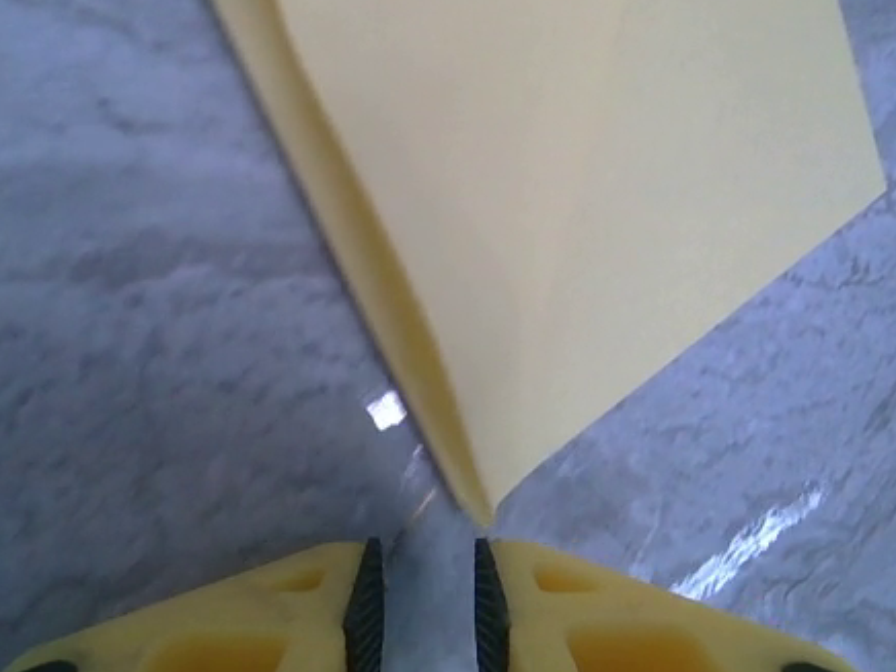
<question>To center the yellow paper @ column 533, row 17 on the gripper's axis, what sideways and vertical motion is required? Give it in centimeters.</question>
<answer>The gripper should go 1.3 cm to the right and 5.8 cm up.</answer>
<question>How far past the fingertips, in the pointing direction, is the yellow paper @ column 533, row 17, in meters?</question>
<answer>Something like 0.037 m.</answer>
